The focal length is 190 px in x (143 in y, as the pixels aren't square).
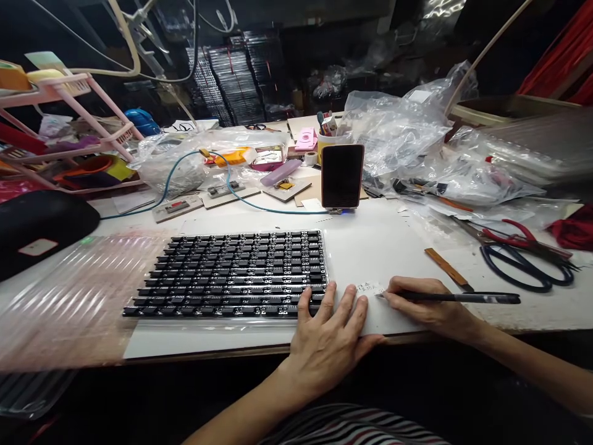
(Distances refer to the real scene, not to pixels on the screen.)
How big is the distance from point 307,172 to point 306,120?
0.624m

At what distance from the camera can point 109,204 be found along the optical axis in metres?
0.580

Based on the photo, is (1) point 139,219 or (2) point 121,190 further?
(2) point 121,190

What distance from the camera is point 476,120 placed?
514 millimetres

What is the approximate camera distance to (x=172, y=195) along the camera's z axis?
0.566m

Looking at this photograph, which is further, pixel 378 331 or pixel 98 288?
pixel 98 288

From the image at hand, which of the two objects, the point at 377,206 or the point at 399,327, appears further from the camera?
the point at 377,206

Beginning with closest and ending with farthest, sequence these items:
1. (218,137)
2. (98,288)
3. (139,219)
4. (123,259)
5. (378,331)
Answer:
(378,331) → (98,288) → (123,259) → (139,219) → (218,137)

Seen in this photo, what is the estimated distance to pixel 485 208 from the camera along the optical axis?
16.09 inches

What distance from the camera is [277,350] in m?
0.264

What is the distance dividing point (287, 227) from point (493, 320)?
1.200 ft

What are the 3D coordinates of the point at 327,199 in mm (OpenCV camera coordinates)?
(68, -68, 422)

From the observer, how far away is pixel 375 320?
0.894 ft

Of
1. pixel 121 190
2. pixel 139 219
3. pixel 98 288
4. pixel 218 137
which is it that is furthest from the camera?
pixel 218 137

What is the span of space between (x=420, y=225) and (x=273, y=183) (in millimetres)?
380

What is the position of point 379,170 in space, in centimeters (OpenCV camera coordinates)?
(19.3, -16.0, 44.9)

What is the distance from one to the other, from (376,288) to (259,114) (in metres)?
2.812

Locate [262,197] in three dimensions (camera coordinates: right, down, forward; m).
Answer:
(-0.092, -0.089, 0.517)

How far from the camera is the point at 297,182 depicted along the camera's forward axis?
53.7cm

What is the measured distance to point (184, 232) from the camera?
0.450 metres

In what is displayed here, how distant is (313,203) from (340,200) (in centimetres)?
7.4

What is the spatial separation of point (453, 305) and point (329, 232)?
0.231 m

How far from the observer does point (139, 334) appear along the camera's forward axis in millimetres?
286
